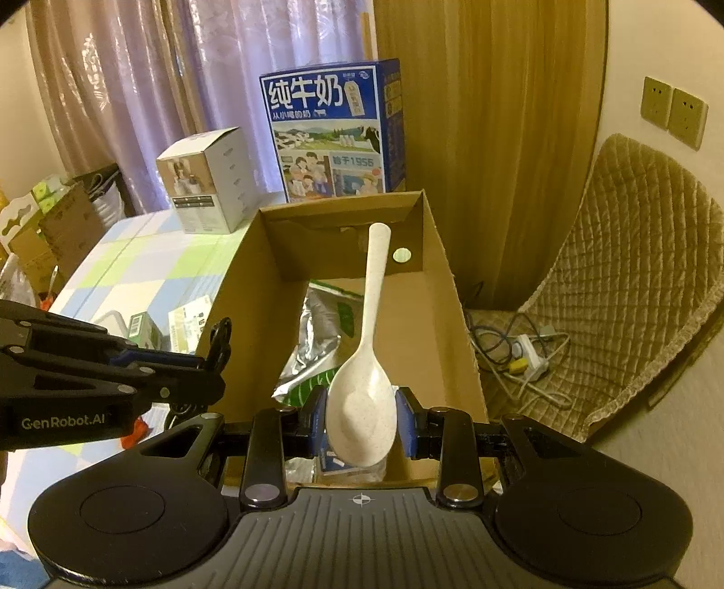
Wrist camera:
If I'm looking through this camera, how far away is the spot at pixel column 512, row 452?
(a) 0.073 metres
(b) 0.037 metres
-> (a)
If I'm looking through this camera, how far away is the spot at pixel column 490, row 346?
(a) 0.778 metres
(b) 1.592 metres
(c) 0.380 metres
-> (a)
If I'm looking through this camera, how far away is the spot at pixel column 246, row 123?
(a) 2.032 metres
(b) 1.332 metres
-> (b)
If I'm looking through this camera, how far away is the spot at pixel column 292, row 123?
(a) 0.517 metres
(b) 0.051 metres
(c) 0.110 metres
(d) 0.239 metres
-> (a)
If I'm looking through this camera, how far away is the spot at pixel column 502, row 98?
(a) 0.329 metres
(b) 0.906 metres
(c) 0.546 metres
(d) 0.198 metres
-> (c)
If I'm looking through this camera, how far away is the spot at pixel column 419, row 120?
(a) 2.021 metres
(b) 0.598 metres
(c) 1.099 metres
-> (b)
